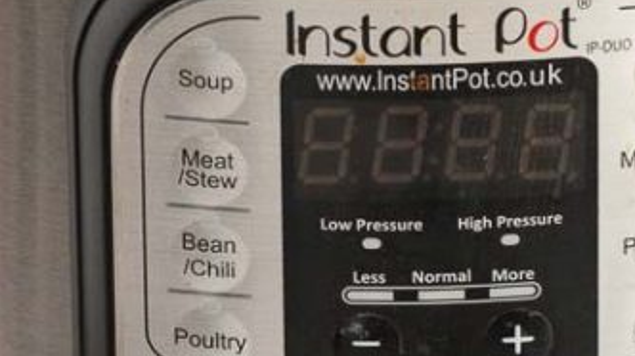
Input: What depth would a depth sensor at the camera report for the spot at pixel (226,157)?
A: 763 mm B: 182 mm C: 373 mm
Output: A
Input: Give an estimate of the distance between the digital display seen at (442,134) and the control panel seen at (435,286).
A: 172 mm B: 28 mm C: 52 mm D: 95 mm
Output: B
Input: How far does the camera sit from the digital display seen at (442,134)?
A: 6028 mm B: 1516 mm C: 3023 mm D: 760 mm
Output: D
